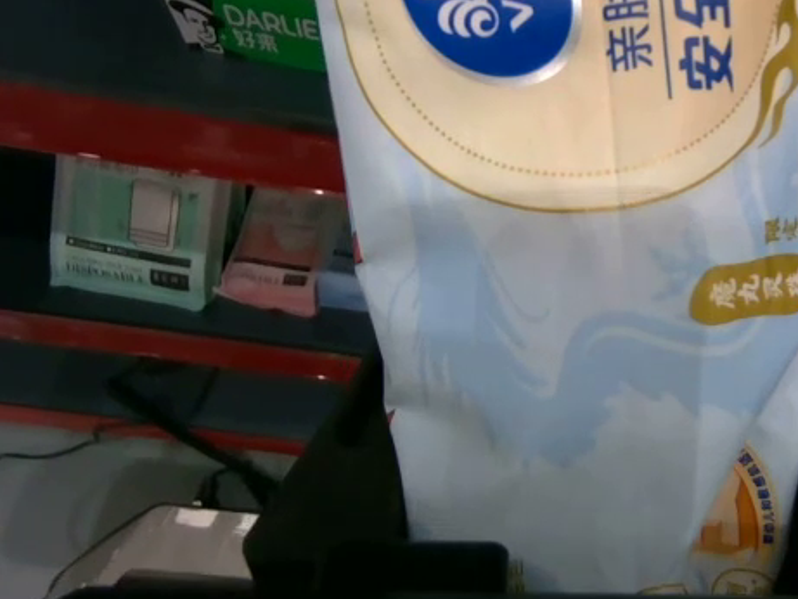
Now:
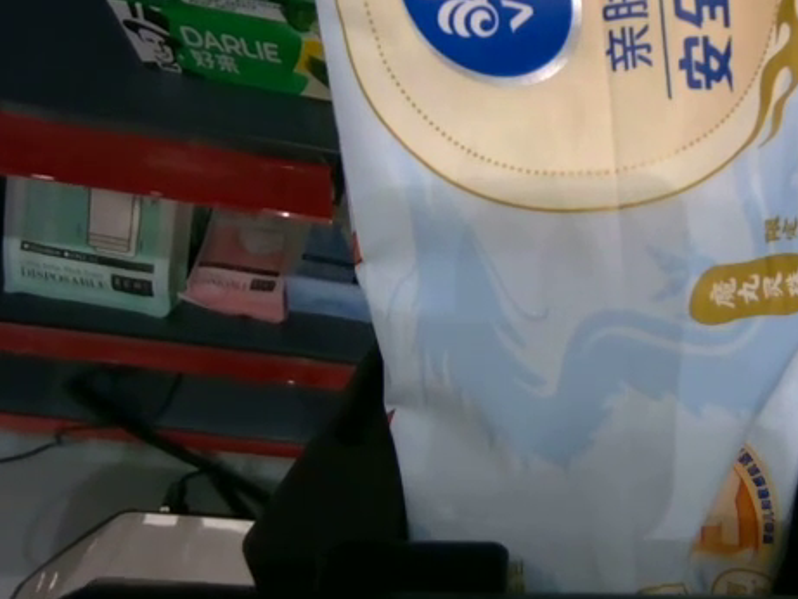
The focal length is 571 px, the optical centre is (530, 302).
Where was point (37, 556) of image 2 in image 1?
[80, 545]
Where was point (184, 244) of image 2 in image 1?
[219, 241]
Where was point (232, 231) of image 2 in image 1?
[266, 227]
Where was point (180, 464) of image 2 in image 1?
[212, 462]
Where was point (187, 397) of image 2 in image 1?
[220, 396]
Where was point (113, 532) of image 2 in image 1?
[146, 525]
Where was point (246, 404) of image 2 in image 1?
[276, 404]
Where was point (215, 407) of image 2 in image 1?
[246, 407]
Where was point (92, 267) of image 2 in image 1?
[132, 262]
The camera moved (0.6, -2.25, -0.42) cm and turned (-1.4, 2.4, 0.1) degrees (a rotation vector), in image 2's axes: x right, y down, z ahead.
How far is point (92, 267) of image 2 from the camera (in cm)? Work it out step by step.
In image 1: (132, 262)
Lens distortion: small
Corrected for the turn = (132, 262) rotated by (1.4, -2.4, -0.1) degrees = (94, 247)
Disparity in y = 247 − 267 = -20 px
Pixels from centre = 247 − 302 = -55 px
Depth = (focal length × move down − pixels from centre × move ahead) / disparity = (571 × (-2.25) − (-55) × (-0.42)) / (-20) = (-1284.75 − 23.1) / (-20) = -1307.85 / (-20) = 65.4 cm
